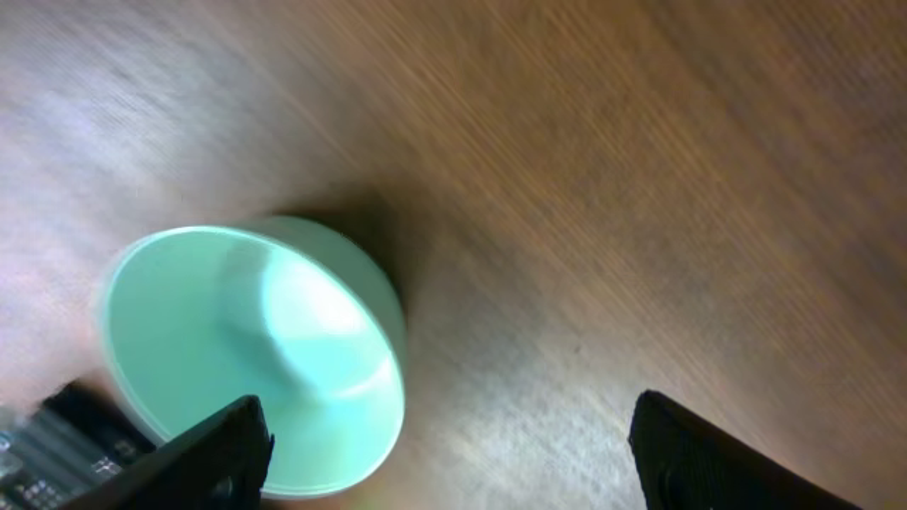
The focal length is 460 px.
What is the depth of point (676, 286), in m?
0.180
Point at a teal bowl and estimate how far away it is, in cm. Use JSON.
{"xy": [250, 309], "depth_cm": 21.6}
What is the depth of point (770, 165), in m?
0.158
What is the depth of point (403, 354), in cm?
19.8
